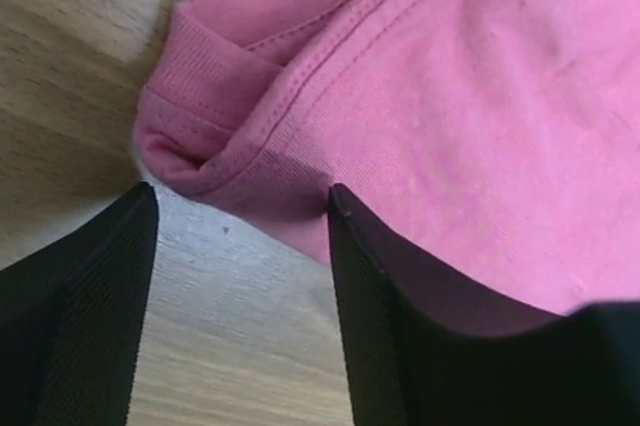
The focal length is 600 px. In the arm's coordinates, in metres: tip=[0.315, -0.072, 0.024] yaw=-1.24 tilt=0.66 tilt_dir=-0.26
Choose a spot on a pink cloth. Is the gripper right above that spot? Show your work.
Pink cloth: at (508, 51)
Spot straight below the gripper: (240, 191)
Error right in the image ≈ 0.084 m
Error up in the image ≈ 0.026 m
Image right, in the arm's axes = (cos(yaw), sin(yaw)) = (cos(-1.24), sin(-1.24)) = (0.325, -0.946)
Image up, in the arm's axes = (-sin(yaw), cos(yaw)) = (0.946, 0.325)
Move = error right · image right + error up · image up = 0.084 · (0.325, -0.946) + 0.026 · (0.946, 0.325) = (0.052, -0.071) m
New position = tip + move = (0.315, -0.072) + (0.052, -0.071) = (0.367, -0.143) m
Length of the move = √(0.052² + (-0.071)²) = 0.088 m
Lined up (within 0.02 m)? 0.088 ≥ 0.02, so no
